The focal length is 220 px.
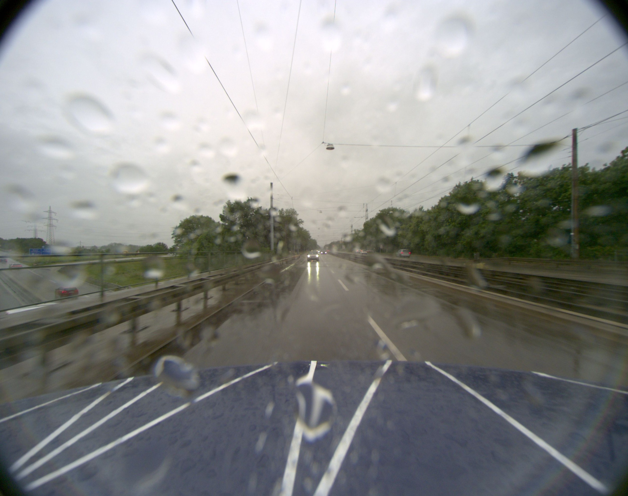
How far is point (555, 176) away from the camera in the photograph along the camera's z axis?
24.4 metres

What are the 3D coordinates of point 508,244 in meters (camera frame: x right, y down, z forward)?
(22.84, -0.72, 26.09)

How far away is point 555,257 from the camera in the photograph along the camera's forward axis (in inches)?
827

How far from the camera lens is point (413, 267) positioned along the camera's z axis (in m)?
16.1

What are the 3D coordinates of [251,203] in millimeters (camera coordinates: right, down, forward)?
(-11130, -8109, 38446)

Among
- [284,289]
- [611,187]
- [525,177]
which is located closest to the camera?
[284,289]

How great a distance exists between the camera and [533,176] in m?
27.4

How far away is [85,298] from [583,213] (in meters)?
33.4

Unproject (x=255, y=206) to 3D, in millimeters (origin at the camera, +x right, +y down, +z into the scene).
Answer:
(-10106, -7435, 37604)

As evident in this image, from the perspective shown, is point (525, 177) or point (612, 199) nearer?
point (612, 199)

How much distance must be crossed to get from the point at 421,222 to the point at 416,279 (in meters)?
47.8

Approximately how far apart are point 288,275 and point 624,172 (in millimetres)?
29770

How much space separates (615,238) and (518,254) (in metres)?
7.19

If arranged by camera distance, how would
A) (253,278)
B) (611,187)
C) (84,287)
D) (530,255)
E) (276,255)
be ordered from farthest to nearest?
(276,255), (530,255), (611,187), (253,278), (84,287)

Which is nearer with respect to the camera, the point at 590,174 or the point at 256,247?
the point at 590,174

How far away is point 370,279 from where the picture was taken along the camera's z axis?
35.8 feet

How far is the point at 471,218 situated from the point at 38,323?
43.0 m

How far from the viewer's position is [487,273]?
11159mm

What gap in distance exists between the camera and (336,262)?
25704 millimetres

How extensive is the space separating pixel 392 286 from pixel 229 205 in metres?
34.8

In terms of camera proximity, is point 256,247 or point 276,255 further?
point 276,255

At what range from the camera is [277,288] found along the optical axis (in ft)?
30.9

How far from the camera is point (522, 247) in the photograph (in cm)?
2490
